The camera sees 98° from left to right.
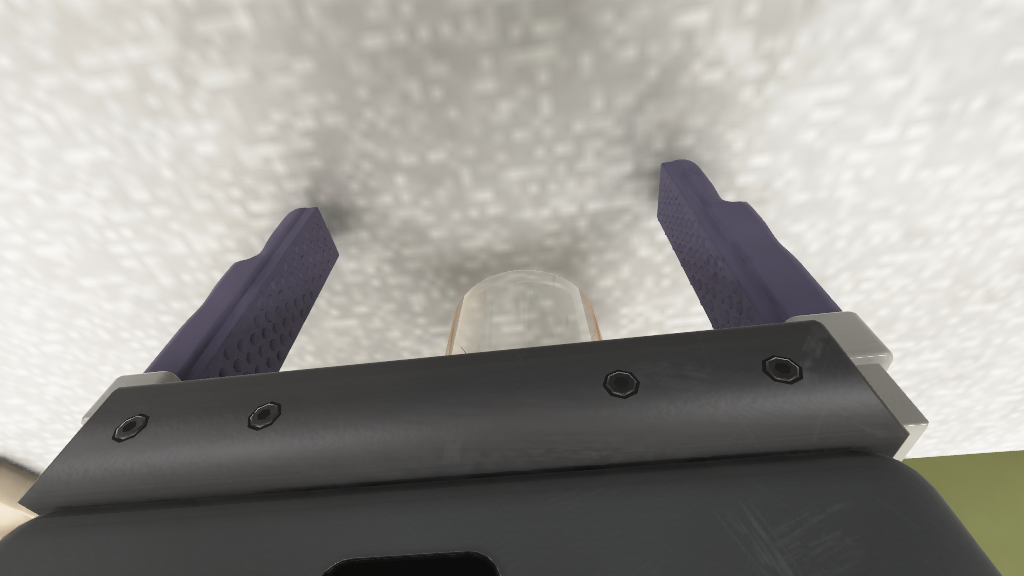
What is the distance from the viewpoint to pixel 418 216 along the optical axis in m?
0.16

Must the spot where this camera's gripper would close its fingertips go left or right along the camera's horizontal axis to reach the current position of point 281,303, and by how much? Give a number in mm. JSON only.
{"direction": "left", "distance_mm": 55}

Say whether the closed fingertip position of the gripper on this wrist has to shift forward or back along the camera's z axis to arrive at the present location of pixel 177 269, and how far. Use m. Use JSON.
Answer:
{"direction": "forward", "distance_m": 0.025}

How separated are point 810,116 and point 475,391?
0.14 meters

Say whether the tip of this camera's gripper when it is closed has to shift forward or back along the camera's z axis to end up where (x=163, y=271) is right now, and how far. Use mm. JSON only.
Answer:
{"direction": "forward", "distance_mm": 25}

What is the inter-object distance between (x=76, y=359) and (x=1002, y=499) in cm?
150.7

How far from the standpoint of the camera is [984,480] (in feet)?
3.24

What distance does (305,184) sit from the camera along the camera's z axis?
153 mm

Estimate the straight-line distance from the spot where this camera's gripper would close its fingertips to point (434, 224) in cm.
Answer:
2.4

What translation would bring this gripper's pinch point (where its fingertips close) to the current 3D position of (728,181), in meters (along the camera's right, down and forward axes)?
(0.081, -0.011, 0.002)

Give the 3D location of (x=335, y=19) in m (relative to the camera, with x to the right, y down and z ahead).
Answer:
(-0.048, -0.073, 0.123)

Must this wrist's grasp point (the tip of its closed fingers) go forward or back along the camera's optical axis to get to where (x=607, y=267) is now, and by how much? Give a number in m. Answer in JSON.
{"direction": "forward", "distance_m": 0.025}

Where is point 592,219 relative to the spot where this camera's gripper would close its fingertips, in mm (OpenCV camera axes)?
(37, 1, 11)

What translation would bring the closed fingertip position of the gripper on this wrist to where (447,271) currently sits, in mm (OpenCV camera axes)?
(-18, 19, 26)

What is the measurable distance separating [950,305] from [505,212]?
0.19 metres

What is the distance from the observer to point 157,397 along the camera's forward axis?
0.230 ft

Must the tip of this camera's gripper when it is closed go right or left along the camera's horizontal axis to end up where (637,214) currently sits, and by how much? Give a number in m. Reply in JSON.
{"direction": "right", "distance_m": 0.053}

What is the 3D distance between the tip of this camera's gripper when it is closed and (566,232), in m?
0.03

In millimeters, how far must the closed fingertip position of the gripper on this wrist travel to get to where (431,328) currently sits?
68

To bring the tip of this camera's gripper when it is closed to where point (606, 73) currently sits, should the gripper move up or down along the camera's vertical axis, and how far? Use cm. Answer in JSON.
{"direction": "up", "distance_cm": 3.7}
